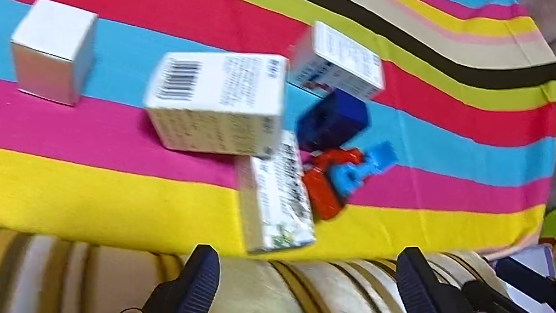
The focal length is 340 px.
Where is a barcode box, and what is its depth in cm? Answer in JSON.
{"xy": [273, 199], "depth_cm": 18.5}
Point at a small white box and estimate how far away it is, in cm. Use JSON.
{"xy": [51, 43], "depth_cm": 12.0}
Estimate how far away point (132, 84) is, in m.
0.184
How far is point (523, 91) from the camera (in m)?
0.499
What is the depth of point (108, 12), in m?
0.189
